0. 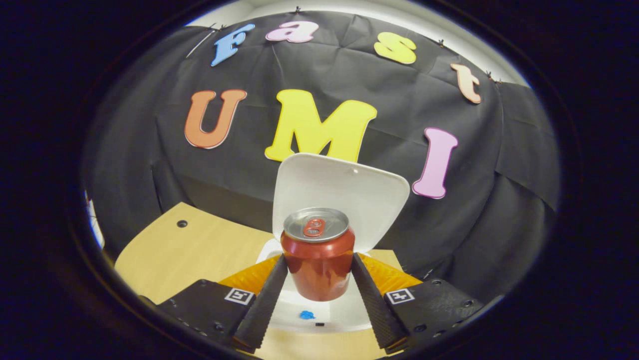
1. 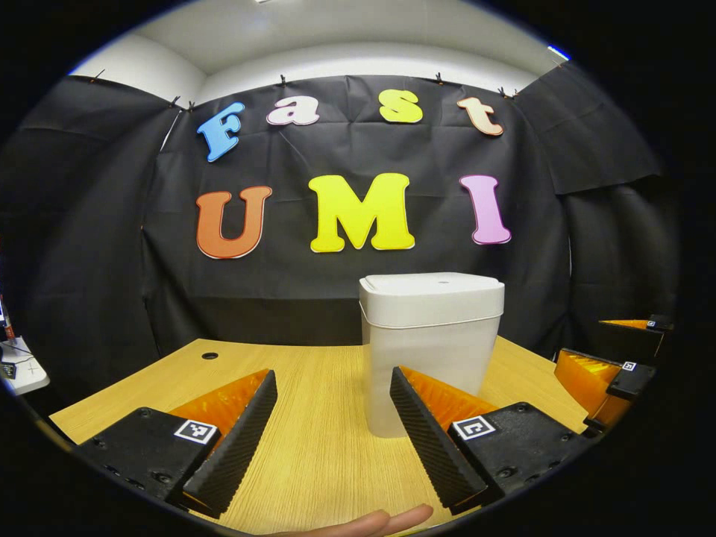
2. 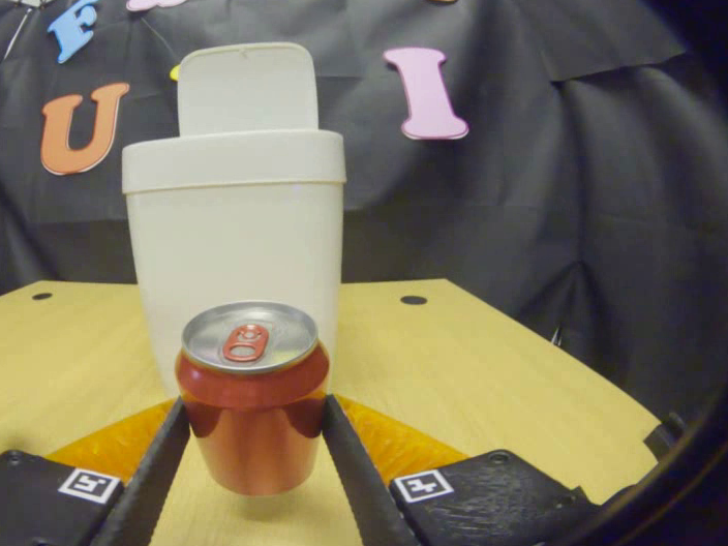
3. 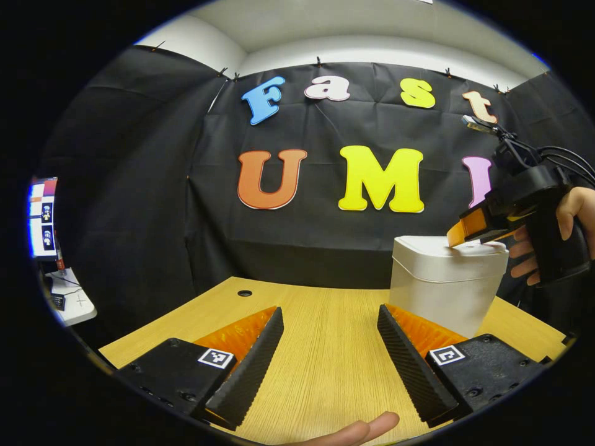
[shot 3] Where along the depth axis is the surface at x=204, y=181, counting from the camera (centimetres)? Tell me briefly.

Its depth is about 79.4 centimeters.

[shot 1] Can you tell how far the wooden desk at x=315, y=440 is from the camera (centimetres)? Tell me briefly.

Depth: 27.8 centimeters.

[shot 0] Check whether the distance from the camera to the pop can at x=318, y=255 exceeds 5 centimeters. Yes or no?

yes

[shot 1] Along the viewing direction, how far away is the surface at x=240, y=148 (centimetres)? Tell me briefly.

The depth is 72.4 centimeters.

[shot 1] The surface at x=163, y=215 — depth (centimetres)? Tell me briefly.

It's about 65.3 centimeters away.

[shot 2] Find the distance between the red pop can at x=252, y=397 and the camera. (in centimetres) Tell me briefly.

Depth: 10.0 centimeters.

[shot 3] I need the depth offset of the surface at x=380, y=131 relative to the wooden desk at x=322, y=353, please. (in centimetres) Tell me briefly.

Roughly 37.7 centimeters farther from the camera.

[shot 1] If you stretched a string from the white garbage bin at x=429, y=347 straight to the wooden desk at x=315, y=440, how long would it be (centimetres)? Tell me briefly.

25.0 centimeters

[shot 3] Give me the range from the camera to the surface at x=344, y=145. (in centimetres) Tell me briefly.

The camera is 72.6 centimeters from the surface at x=344, y=145.

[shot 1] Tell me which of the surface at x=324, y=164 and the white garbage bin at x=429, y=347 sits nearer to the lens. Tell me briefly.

Going with the white garbage bin at x=429, y=347.

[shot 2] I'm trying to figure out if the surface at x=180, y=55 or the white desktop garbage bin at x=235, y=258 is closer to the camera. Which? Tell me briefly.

The white desktop garbage bin at x=235, y=258, I think.

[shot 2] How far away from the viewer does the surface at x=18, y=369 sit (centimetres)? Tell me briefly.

24.2 centimeters from the camera.

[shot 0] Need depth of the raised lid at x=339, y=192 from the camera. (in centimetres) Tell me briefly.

About 21.5 centimeters from the camera.

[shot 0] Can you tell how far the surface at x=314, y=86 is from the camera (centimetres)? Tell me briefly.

About 44.6 centimeters.

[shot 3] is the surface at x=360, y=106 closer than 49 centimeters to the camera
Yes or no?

no

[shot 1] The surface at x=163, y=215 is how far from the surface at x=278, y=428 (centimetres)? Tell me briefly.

Straight line: 87.7 centimeters.

